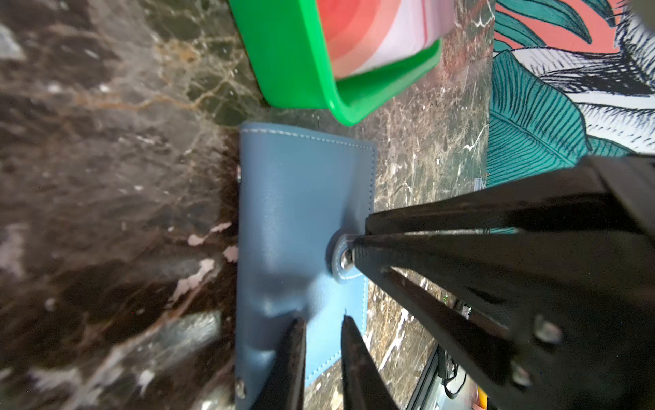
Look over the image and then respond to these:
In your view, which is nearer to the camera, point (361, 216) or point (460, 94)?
point (361, 216)

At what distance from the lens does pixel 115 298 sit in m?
0.06

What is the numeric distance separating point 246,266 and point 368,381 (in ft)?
0.16

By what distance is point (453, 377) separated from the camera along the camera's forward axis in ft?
1.06

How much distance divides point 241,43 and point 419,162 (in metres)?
0.18

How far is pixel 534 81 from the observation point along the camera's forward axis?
45.1 centimetres

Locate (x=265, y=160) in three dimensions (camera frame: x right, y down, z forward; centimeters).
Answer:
(-1.8, -1.2, 7.4)

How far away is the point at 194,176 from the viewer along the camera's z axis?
0.07 meters

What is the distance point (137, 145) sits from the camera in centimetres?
6.2

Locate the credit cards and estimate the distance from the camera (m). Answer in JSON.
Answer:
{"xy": [382, 32], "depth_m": 0.073}

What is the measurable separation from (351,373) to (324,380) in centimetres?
8.3

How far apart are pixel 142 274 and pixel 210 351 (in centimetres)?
3.7

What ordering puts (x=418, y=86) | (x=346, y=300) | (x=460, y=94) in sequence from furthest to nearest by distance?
(x=460, y=94) > (x=418, y=86) > (x=346, y=300)

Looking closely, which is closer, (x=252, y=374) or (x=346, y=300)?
(x=252, y=374)

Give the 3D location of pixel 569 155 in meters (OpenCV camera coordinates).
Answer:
(0.487, -0.080, 0.448)

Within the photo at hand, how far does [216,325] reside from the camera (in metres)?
0.08

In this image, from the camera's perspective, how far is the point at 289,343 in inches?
3.07

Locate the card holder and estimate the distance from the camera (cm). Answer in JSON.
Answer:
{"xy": [301, 199], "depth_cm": 8.5}

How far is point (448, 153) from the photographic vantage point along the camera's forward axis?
27.4cm
